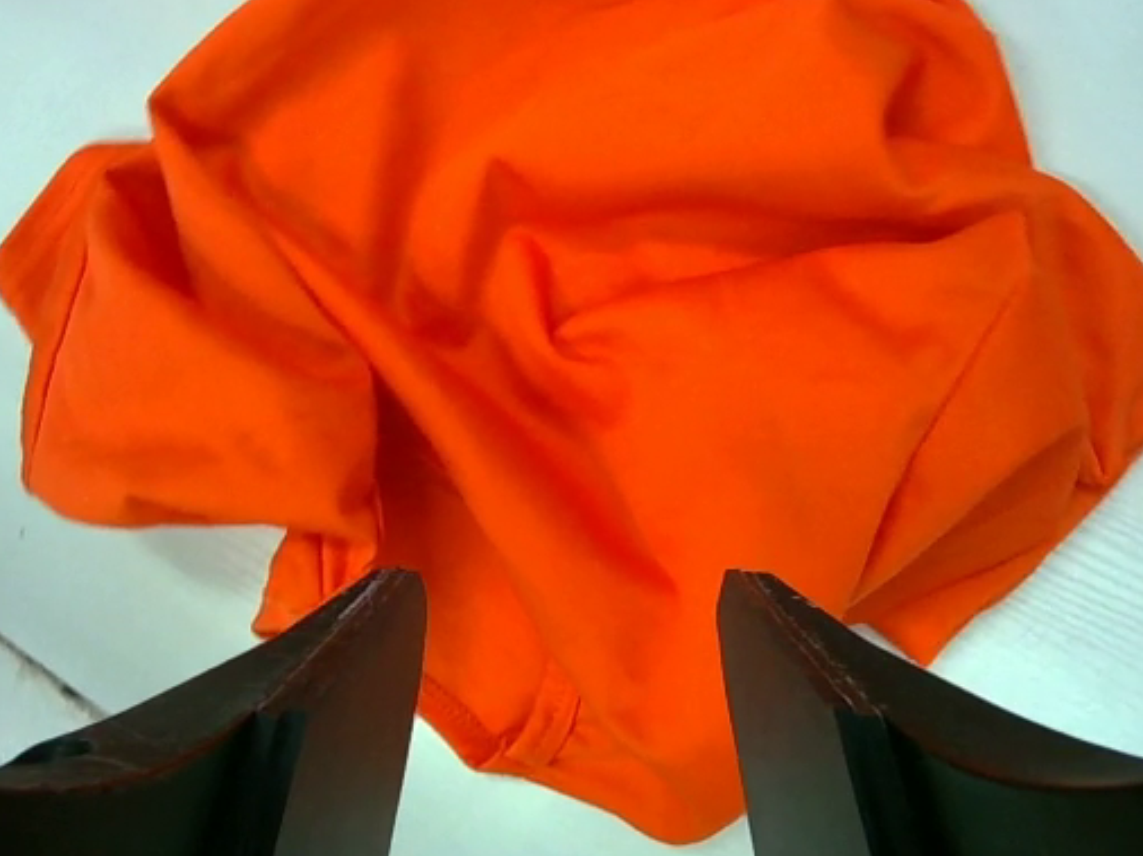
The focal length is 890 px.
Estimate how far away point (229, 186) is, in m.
0.28
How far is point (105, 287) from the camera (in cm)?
26.3
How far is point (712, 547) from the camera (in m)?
0.26
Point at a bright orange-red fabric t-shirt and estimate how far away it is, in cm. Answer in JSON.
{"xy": [563, 272], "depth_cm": 29.8}
